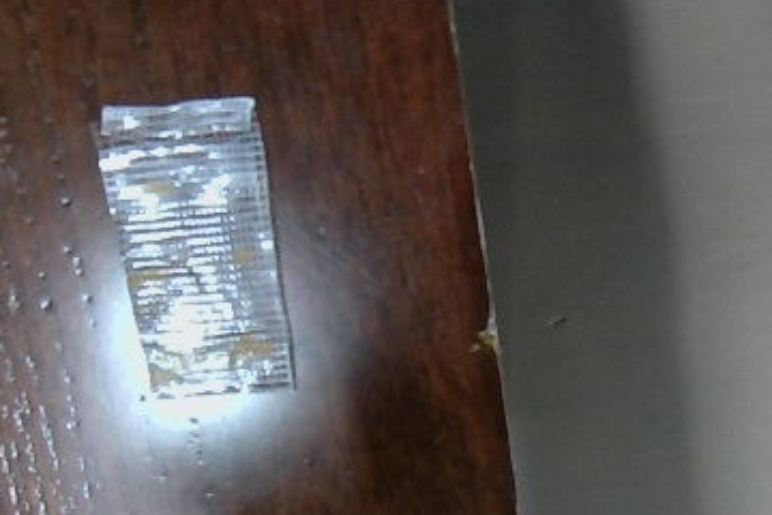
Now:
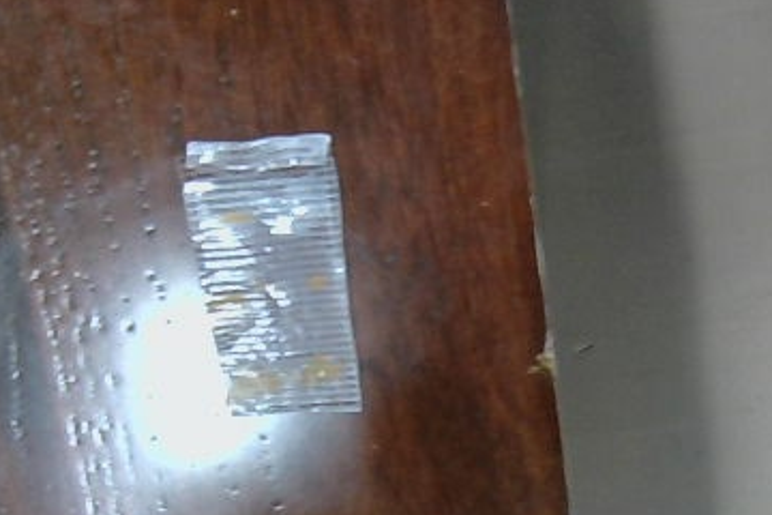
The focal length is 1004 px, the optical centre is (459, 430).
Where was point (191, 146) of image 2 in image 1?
[107, 112]
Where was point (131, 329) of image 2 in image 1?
[50, 308]
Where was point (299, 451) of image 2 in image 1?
[229, 435]
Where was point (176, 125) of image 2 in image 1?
[91, 89]
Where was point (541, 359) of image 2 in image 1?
[484, 336]
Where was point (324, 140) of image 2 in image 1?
[248, 104]
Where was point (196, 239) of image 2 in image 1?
[114, 211]
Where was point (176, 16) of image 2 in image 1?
out of view
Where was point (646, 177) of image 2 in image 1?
[619, 143]
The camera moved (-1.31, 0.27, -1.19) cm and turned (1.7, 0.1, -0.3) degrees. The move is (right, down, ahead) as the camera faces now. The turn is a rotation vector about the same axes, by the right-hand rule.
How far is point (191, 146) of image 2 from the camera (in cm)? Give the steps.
Same point in image 1: (107, 112)
Lens distortion: small
Corrected for the turn = (107, 112) rotated by (-1.7, -0.1, 0.3) degrees = (110, 142)
Disparity in x = 110 - 191 = -81 px
Pixels from centre = 110 - 459 = -349 px
Depth = (focal length * move right - pixels from centre * move ahead) / disparity = (1004 * (-1.31) - (-349) * (-1.19)) / (-81) = (-1315.24 - 415.31) / (-81) = -1730.55 / (-81) = 21.4 cm
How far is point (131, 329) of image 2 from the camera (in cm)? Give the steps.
Same point in image 1: (50, 308)
Lens distortion: small
Corrected for the turn = (50, 308) rotated by (-1.7, -0.1, 0.3) degrees = (50, 336)
Disparity in x = 50 - 131 = -81 px
Pixels from centre = 50 - 459 = -409 px
Depth = (focal length * move right - pixels from centre * move ahead) / disparity = (1004 * (-1.31) - (-409) * (-1.19)) / (-81) = (-1315.24 - 486.71) / (-81) = -1801.95 / (-81) = 22.2 cm
